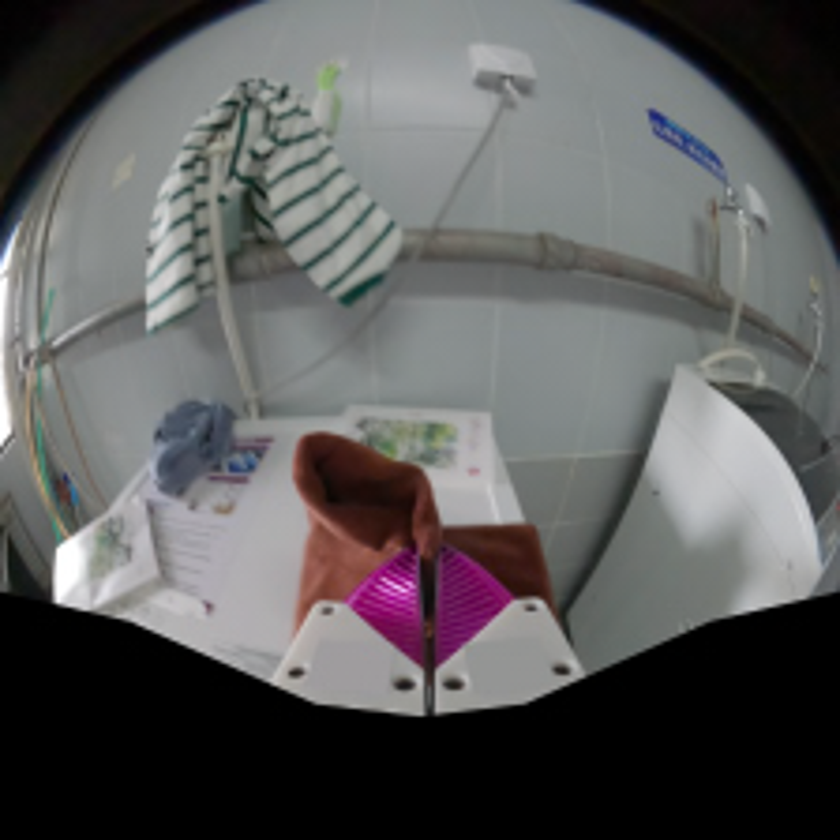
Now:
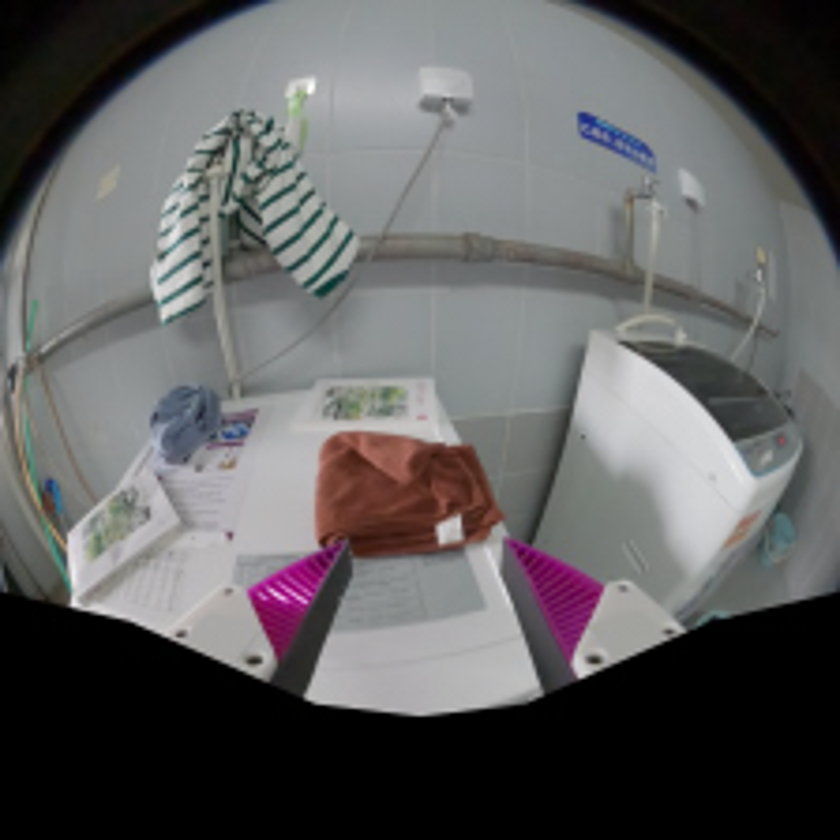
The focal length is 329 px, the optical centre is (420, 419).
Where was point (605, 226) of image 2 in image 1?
[688, 240]
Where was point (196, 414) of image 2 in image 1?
[202, 436]
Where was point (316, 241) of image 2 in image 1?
[343, 232]
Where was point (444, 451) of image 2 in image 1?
[500, 539]
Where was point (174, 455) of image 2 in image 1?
[169, 485]
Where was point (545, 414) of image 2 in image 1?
[615, 458]
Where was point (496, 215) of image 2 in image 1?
[573, 215]
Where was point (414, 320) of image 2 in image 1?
[471, 340]
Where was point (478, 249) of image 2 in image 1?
[555, 253]
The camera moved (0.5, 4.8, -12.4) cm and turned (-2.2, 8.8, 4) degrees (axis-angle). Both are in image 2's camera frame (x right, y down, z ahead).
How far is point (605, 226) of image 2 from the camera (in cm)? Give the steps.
In image 1: (688, 240)
Lens distortion: too large to triangulate
Depth ≈ 59.1 cm
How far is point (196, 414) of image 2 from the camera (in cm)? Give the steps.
In image 1: (202, 436)
Lens distortion: too large to triangulate
Depth ≈ 50.3 cm
